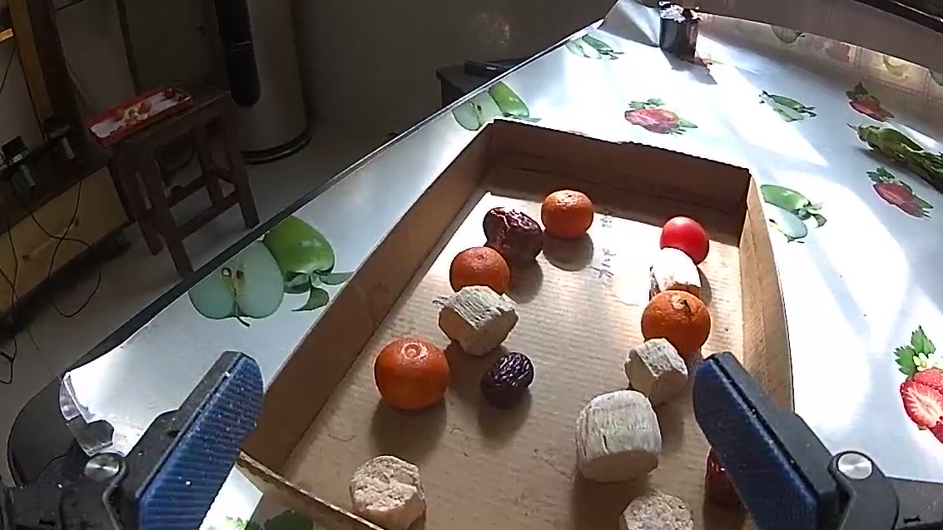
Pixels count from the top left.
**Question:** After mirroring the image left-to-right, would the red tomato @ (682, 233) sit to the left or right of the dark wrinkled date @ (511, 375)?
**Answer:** left

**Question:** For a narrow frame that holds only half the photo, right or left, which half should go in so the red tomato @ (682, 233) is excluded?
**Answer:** left

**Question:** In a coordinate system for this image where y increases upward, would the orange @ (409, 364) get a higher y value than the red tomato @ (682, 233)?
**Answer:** no

